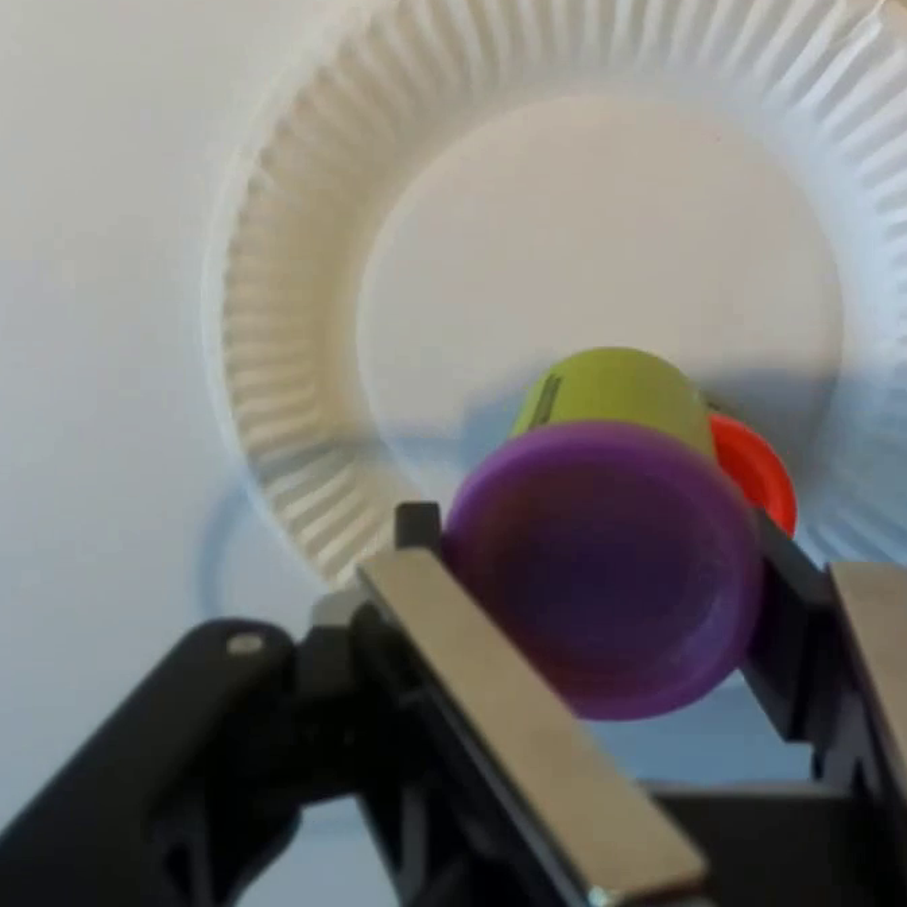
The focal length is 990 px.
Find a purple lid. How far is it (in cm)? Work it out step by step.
Pixel: (599, 545)
Edge pixels: (512, 439), (725, 677)
Apparent size = √((725 − 512)² + (677 − 439)²) = 319 px
True size ≈ 4.8 cm
Depth = focal length × true size ÷ apparent size = 990 × 4.8 ÷ 319 = 14.9 cm
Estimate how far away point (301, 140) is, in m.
0.27
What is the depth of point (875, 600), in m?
0.13
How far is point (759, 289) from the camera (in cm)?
27.3
